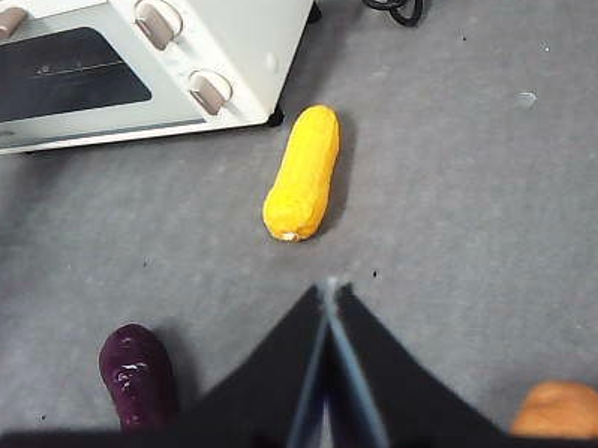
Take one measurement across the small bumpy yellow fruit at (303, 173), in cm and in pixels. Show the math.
Actual size ≈ 4.1 cm
Endpoints: (282, 165), (329, 183)
Apparent size = √((329 - 282)² + (183 - 165)²) = 50 px
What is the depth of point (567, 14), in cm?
55.5
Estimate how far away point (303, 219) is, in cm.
49.5
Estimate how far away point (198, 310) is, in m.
0.52
